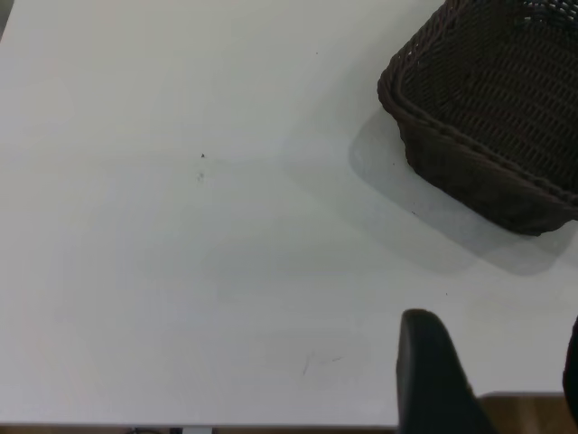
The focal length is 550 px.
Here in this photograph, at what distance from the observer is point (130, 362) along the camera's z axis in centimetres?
42.1

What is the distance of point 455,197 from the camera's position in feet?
1.589

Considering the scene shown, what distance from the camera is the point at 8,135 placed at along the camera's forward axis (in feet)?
1.662

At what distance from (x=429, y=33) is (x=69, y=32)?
1.168 ft

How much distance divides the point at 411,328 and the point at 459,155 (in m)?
0.305

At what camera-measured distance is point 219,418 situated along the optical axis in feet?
1.330

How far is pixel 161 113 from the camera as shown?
1.707 ft

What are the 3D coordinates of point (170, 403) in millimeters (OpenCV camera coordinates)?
(-92, 132, 409)

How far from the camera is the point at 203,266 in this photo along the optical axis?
1.494ft

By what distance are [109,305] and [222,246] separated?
100mm

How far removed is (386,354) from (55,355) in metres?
0.251

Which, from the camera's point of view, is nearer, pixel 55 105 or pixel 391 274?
pixel 391 274

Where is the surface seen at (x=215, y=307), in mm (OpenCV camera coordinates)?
(-63, 67, 441)

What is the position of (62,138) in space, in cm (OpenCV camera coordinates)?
(-21.0, -7.7, 50.6)

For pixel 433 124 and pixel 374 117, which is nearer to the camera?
pixel 433 124

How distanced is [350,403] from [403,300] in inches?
3.61

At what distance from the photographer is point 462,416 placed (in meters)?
0.085

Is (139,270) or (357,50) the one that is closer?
(139,270)

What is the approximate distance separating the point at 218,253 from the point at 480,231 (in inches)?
8.78

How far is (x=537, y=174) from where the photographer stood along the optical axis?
1.580 ft

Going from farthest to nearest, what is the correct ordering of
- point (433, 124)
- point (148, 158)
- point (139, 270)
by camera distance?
point (148, 158)
point (139, 270)
point (433, 124)

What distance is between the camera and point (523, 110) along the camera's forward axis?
1.657ft

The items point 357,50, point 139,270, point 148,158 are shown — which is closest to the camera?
point 139,270
